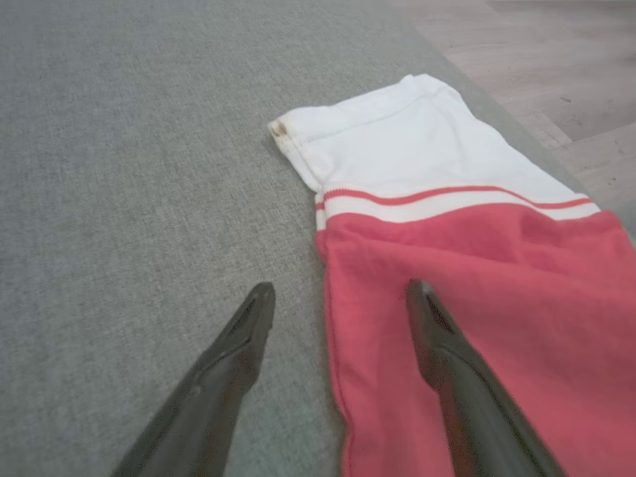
Operator: Give me the depth of the white sleeve at pixel (389, 145). (in mm)
Robot: 182 mm.
Operator: Which is the closer of the two, point (208, 461) or point (402, 58)?
Robot: Point (208, 461).
Operator: what is distance of point (429, 19) to the camera
(in mm)
Robot: 1232 mm.
